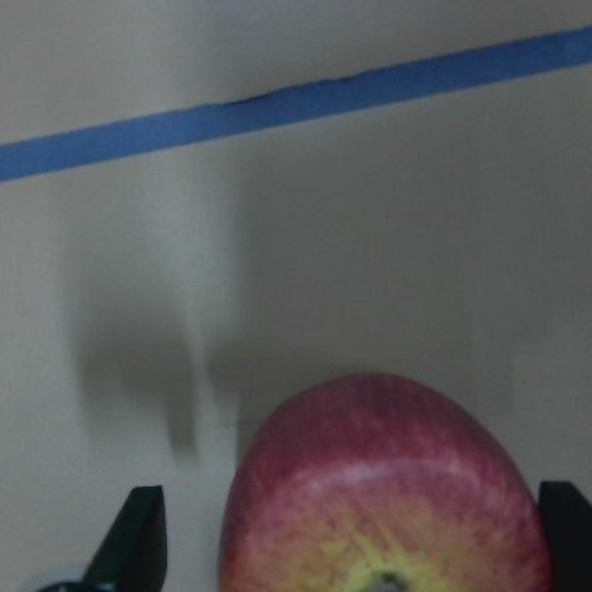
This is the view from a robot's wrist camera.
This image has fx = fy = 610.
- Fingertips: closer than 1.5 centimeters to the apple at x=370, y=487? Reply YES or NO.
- NO
